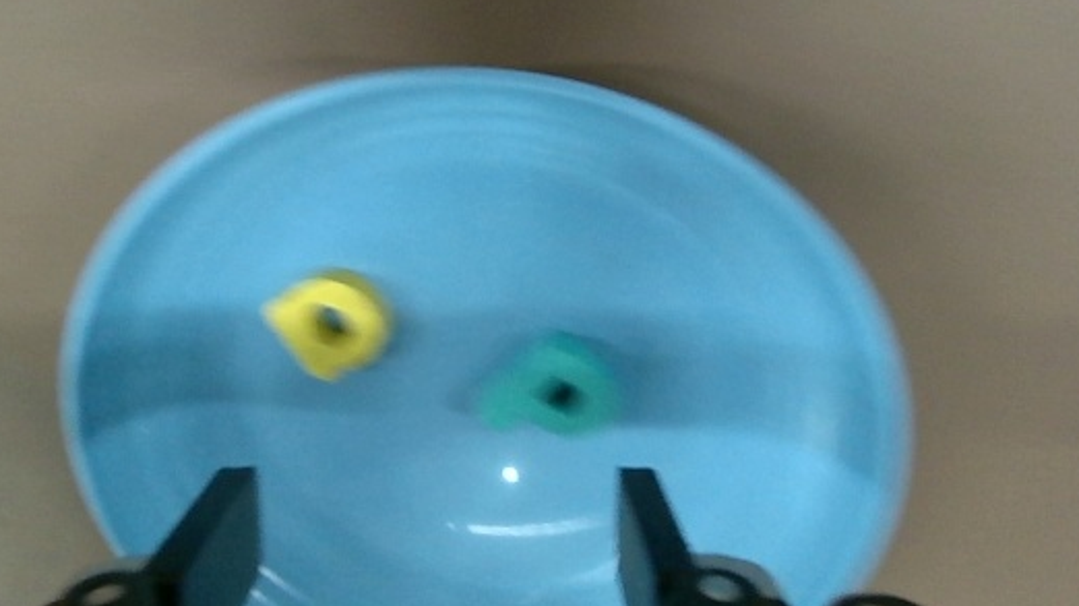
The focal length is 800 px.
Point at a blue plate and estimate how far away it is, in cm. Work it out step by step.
Position in the image: (236, 211)
Opposite edges: (58, 376), (904, 376)
Size in pixels = 904 - 58 = 846 px
Actual size ≈ 19.2 cm
Depth = focal length · actual size / size in pixels = 800 · 19.2 / 846 = 18.2 cm
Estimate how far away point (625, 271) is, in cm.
18.9
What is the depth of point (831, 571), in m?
0.198
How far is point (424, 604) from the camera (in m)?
0.230
